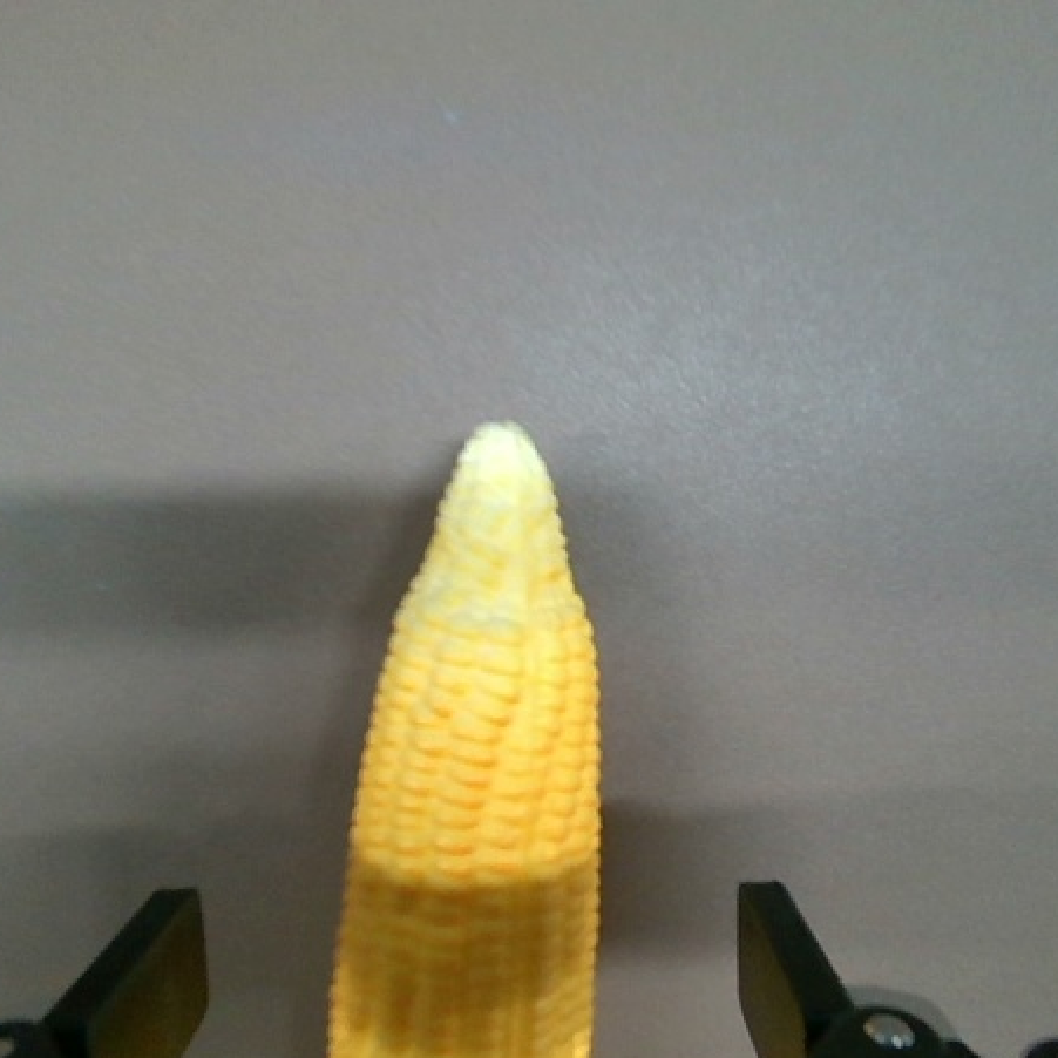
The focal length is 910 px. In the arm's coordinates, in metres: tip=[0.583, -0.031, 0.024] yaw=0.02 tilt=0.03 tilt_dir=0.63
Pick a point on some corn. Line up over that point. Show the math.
Corn: pixel (463, 991)
Going straight down, the gripper lands at: (473, 897)
Offset right in the picture ~ -0.001 m
Offset up in the picture ~ -0.002 m
Picture right, in the arm's axes = (cos(yaw), sin(yaw)) = (cos(0.02), sin(0.02)) = (1.000, 0.020)
Picture up, in the arm's axes = (-sin(yaw), cos(yaw)) = (-0.020, 1.000)
Move = offset right * picture right + offset up * picture up = -0.001 * (1.000, 0.020) + (-0.002) * (-0.020, 1.000) = (-0.001, -0.002) m
Target = tip + move = (0.583, -0.031) + (-0.001, -0.002) = (0.582, -0.033) m
Length of the move = sqrt((-0.001)**2 + (-0.002)**2) = 0.002 m
Lined up before the move (within 0.02 m)? 0.002 < 0.02, so yes
